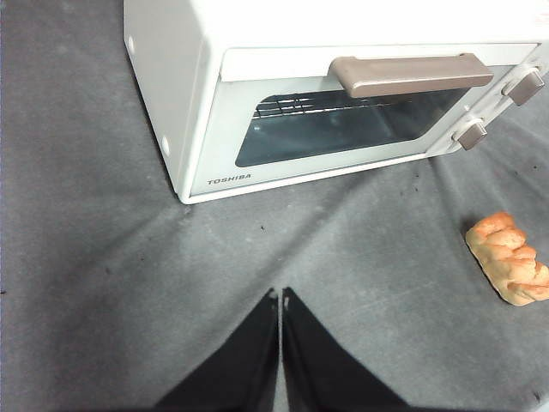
- the handle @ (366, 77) depth: 9 in
- the bread depth: 17 in
- the bread left or right of hand: Right
- hand lateral shift for the handle: 2 in right
- Tool tip up/down in camera frame to the handle: Up
